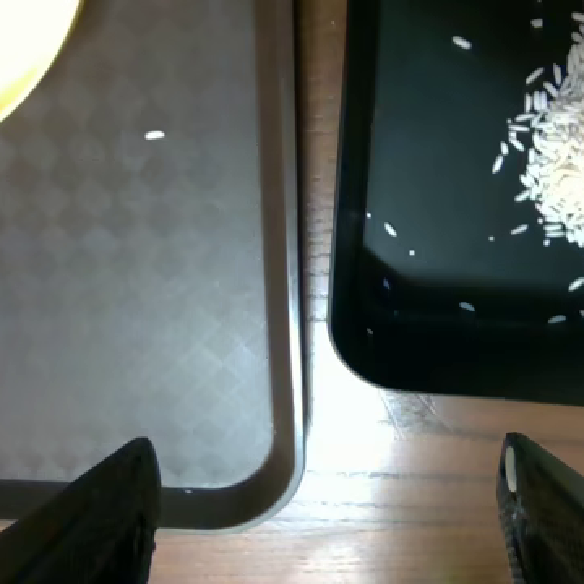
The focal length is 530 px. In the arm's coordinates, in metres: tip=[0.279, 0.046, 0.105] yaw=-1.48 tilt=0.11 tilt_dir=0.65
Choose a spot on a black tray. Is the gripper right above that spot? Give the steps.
Black tray: pixel (432, 94)
Where the gripper would land: (333, 318)
Gap right in the image ≈ 0.031 m
Gap up in the image ≈ 0.067 m
Image right, in the arm's axes = (cos(yaw), sin(yaw)) = (cos(-1.48), sin(-1.48)) = (0.091, -0.996)
Image up, in the arm's axes = (-sin(yaw), cos(yaw)) = (0.996, 0.091)
Move = gap right × image right + gap up × image up = 0.031 × (0.091, -0.996) + 0.067 × (0.996, 0.091) = (0.070, -0.025) m
New position = tip + move = (0.279, 0.046) + (0.070, -0.025) = (0.349, 0.021) m
Length of the move = √(0.070² + (-0.025)²) = 0.074 m
Lined up (within 0.02 m)? 0.074 ≥ 0.02, so no
